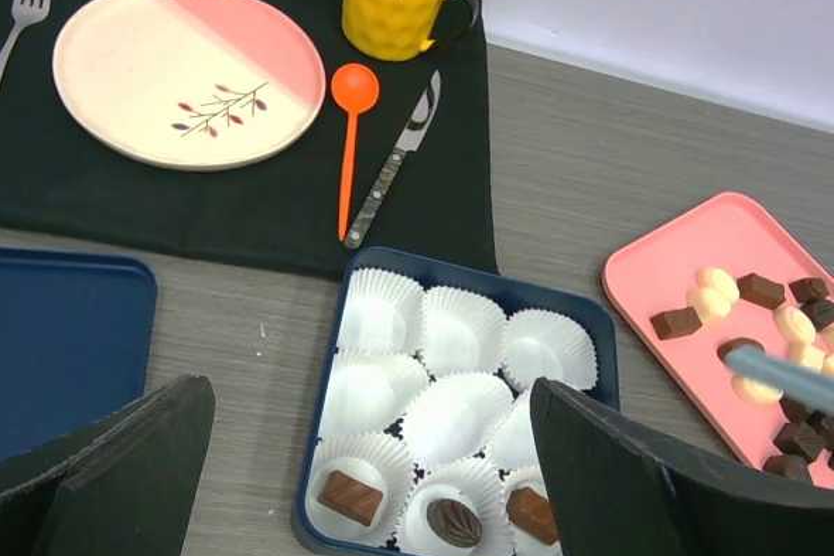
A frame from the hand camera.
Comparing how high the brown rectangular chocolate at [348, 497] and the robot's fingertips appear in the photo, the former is lower.
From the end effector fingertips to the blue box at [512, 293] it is 0.26m.
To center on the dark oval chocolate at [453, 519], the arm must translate right.
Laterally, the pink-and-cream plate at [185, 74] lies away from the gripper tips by 0.15m left.
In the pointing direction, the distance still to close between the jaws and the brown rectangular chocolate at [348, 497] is 0.05m.
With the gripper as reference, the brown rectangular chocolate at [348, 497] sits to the left.
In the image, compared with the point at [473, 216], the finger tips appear lower.
